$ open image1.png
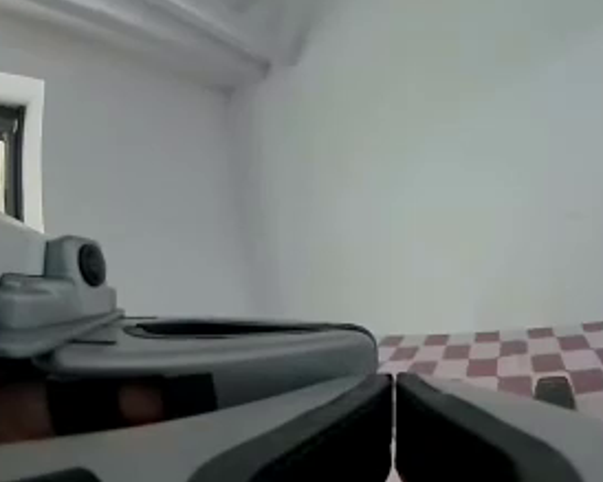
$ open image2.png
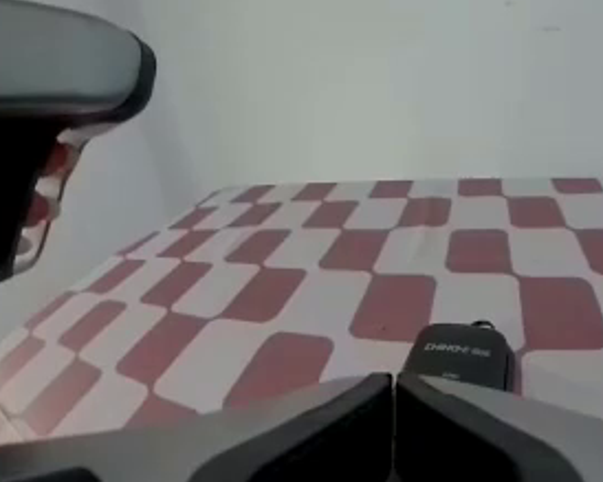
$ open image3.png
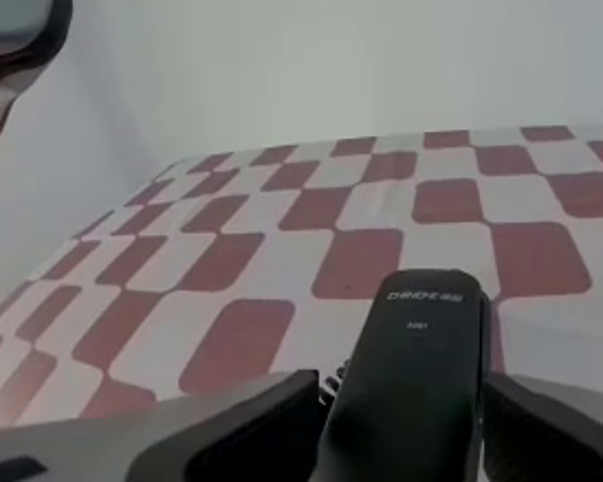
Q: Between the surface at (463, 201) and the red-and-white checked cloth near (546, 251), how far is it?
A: Around 0.10 m
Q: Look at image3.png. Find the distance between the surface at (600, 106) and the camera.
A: Around 0.68 m
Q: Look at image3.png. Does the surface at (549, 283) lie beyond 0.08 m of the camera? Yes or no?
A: Yes
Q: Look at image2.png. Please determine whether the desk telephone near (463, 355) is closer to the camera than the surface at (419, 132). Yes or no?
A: Yes
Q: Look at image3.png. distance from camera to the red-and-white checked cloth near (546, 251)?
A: Around 0.20 m
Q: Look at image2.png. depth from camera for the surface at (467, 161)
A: Around 0.93 m
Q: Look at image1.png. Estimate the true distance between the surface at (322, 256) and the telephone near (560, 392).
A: Around 1.35 m
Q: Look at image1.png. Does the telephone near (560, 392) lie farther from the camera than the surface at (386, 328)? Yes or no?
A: No
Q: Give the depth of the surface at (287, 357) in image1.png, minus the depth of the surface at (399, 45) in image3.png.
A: -0.73 m
